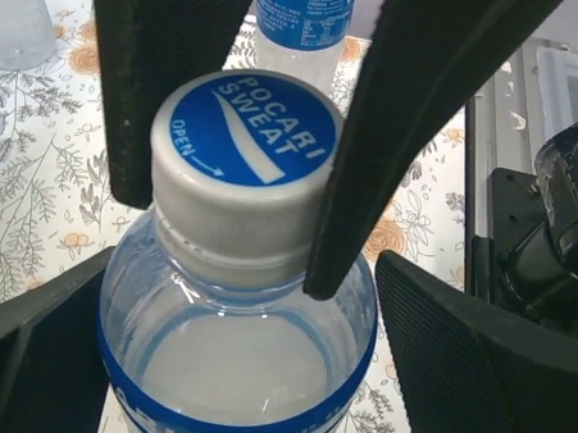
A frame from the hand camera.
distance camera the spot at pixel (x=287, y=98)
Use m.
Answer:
0.078 m or so.
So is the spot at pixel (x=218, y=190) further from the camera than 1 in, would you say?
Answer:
Yes
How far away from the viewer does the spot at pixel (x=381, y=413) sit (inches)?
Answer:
Estimated at 12.3 in.
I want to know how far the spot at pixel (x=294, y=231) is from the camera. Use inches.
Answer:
Somewhere near 2.8 in.
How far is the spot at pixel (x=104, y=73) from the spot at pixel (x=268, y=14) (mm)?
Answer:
approx 285 mm
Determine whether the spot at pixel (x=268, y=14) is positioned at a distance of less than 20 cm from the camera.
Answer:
No
